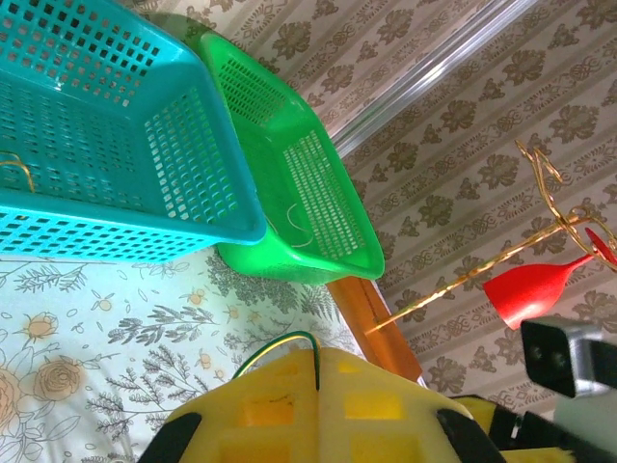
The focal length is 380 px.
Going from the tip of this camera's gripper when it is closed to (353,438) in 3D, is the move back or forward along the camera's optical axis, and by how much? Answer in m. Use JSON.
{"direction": "back", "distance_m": 0.036}

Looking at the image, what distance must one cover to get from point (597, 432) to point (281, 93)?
1.969ft

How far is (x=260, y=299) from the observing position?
1.467 ft

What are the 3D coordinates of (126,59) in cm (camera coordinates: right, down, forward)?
(-19.4, -18.1, 38.9)

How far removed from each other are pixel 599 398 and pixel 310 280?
0.347m

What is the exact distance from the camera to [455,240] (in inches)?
28.31

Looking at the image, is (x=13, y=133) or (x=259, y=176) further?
(x=259, y=176)

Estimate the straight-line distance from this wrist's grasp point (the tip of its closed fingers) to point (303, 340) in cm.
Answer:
38.4

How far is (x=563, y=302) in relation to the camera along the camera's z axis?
608 mm

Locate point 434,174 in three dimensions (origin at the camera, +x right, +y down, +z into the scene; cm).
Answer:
(24.7, -11.7, 75.8)

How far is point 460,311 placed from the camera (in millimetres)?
699

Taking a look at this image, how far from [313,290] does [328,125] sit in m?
0.433

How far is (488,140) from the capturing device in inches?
27.78

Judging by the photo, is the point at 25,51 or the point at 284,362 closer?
the point at 284,362

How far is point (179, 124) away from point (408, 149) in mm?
522

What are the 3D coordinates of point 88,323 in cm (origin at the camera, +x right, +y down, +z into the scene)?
(-16.9, 6.9, 28.1)

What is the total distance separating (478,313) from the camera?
67.9 cm

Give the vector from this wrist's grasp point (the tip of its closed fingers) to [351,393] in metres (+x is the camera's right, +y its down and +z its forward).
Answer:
(0.006, -0.004, -0.023)

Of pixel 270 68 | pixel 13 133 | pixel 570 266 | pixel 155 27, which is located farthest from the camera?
pixel 270 68

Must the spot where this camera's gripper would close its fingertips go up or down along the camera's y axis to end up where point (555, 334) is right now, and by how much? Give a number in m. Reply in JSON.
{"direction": "down", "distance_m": 0.025}

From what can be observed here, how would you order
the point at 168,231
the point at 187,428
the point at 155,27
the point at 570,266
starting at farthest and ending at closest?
the point at 570,266 > the point at 155,27 > the point at 168,231 > the point at 187,428

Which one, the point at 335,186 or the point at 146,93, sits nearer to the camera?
the point at 146,93

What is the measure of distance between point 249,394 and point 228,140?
33.6cm

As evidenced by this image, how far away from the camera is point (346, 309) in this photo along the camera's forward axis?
0.574m

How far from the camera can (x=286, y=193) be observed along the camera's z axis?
0.636 metres

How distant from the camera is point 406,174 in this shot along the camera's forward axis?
79.2cm

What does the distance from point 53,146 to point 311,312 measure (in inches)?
13.73
